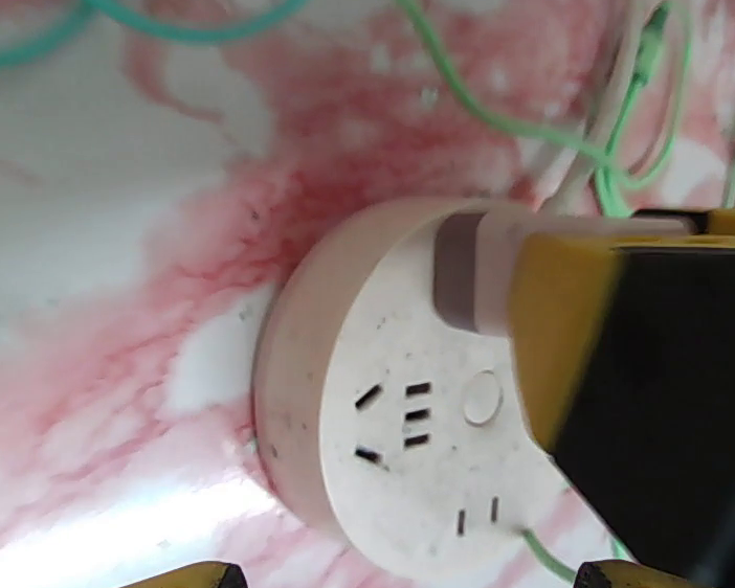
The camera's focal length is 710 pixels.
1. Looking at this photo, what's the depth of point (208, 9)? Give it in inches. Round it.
6
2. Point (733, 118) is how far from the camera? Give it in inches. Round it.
12
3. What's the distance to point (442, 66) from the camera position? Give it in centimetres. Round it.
19
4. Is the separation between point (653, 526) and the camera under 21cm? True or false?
True.
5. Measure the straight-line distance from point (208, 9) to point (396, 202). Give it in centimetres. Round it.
7
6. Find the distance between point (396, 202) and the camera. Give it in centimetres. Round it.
18
